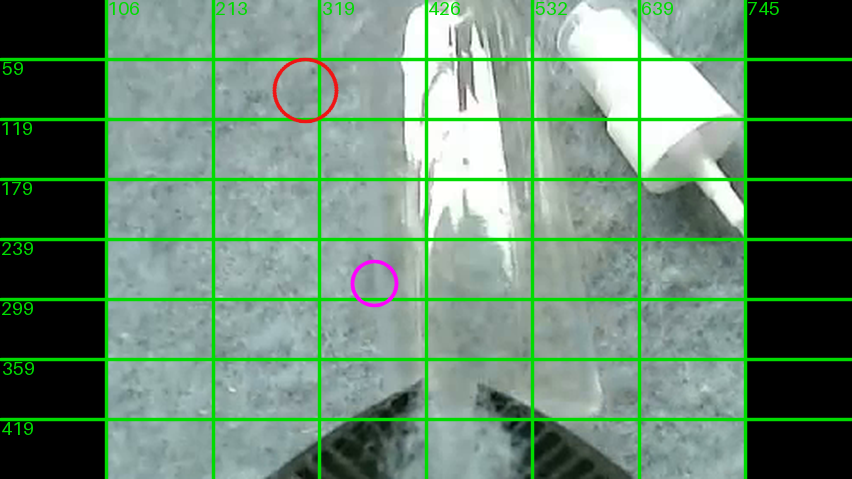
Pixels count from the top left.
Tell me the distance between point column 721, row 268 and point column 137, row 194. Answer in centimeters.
approximately 16.0 cm
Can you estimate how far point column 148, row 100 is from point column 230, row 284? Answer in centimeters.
approximately 6.4 cm
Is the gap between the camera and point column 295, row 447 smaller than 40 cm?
yep
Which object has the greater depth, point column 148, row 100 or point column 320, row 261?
point column 148, row 100
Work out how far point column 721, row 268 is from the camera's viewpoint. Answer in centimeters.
approximately 16.2 cm
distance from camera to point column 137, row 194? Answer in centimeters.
approximately 22.8 cm
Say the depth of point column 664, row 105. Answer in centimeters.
approximately 15.7 cm
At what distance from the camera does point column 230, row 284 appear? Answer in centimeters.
approximately 20.9 cm
